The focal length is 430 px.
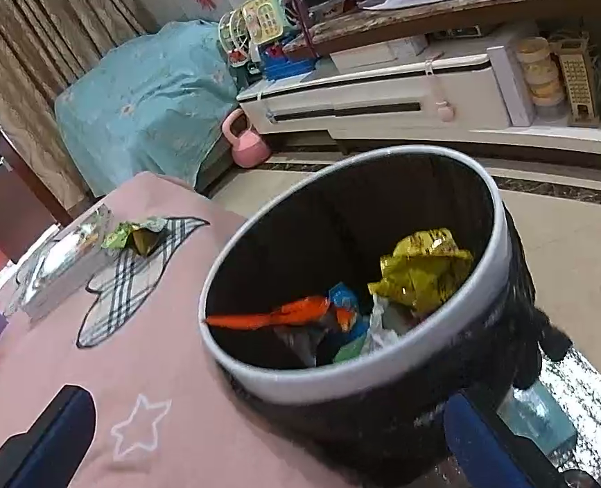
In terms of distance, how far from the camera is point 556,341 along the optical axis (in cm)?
19.3

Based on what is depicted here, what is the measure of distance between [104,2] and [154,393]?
246.3 centimetres

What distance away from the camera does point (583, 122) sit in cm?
76.4

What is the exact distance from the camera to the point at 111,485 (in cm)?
21.0

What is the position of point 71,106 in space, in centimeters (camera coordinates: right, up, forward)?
(-107.8, 67.4, 176.4)

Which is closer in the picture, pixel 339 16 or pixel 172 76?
pixel 339 16

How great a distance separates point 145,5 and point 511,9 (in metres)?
2.051

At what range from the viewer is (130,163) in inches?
61.16

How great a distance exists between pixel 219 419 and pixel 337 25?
3.805 feet

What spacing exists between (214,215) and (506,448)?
1.319 ft

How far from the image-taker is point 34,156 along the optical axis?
191.9 cm

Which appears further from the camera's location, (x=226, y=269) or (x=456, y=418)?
(x=226, y=269)

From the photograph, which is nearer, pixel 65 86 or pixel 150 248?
pixel 150 248

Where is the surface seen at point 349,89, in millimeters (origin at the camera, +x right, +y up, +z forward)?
(143, 438, 1162)

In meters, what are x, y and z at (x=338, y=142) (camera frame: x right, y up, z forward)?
(0.128, 0.335, 1.389)

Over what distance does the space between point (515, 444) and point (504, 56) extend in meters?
0.924

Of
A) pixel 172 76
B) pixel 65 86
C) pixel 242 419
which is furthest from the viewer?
pixel 65 86

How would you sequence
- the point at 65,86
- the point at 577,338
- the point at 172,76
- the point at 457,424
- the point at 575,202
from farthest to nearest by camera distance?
the point at 65,86, the point at 172,76, the point at 575,202, the point at 577,338, the point at 457,424

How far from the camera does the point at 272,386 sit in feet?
0.600

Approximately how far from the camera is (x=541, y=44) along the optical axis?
73.5cm

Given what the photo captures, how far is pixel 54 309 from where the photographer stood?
0.450 metres

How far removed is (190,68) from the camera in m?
1.555
